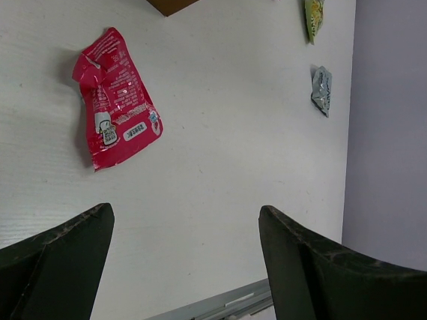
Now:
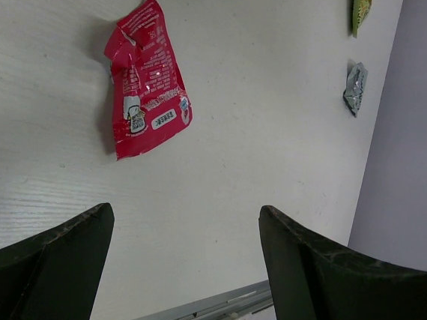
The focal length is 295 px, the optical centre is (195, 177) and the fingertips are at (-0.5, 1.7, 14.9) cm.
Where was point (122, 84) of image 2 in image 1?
[92, 102]
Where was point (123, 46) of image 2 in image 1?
[89, 70]
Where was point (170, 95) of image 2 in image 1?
[139, 110]
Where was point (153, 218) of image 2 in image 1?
[137, 224]
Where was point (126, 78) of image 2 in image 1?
[95, 97]
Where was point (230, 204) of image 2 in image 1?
[212, 207]
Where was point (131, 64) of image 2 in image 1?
[98, 84]
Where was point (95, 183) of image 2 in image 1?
[77, 194]
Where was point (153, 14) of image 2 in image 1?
[114, 41]
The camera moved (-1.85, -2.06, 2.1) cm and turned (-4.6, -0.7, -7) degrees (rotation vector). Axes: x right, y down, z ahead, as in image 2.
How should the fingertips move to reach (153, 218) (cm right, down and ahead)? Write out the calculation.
Same point in image 1: (137, 224)
Lens distortion: small
Corrected for the turn = (137, 224) rotated by (4.6, 0.7, 7) degrees = (137, 193)
Shift in y = 193 - 218 = -25 px
Pixels from centre = 193 - 177 = 16 px
Depth = (focal length * move down - pixels from centre * move ahead) / shift = (295 * (-2.06) - 16 * 2.1) / (-25) = (-607.7 - 33.6) / (-25) = -641.3 / (-25) = 25.7 cm
Right of the camera = (x - centre x) * depth / focal length = (153 - 195) * 25.7 / 295 = -3.7 cm
Down from the camera = (y - centre y) * depth / focal length = (218 - 177) * 25.7 / 295 = 3.6 cm
Offset = (right, down, depth) - fingertips = (-3.7, 3.6, 25.7) - (-0.5, 1.7, 14.9) = (-3.2, 1.9, 10.8) cm
Would the fingertips close on that exact spot? no
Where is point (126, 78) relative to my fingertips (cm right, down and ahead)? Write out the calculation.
Same point in image 1: (95, 97)
Lens distortion: small
Corrected for the turn = (95, 97) rotated by (4.6, 0.7, 7) degrees = (109, 60)
Shift in y = 60 - 78 = -18 px
Pixels from centre = 60 - 177 = -117 px
Depth = (focal length * move down - pixels from centre * move ahead) / shift = (295 * (-2.06) - (-117) * 2.1) / (-18) = (-607.7 - (-245.7)) / (-18) = -362 / (-18) = 20.1 cm
Right of the camera = (x - centre x) * depth / focal length = (126 - 195) * 20.1 / 295 = -4.7 cm
Down from the camera = (y - centre y) * depth / focal length = (78 - 177) * 20.1 / 295 = -6.7 cm
Offset = (right, down, depth) - fingertips = (-4.7, -6.7, 20.1) - (-0.5, 1.7, 14.9) = (-4.2, -8.4, 5.2) cm
Would the fingertips close on that exact spot? no
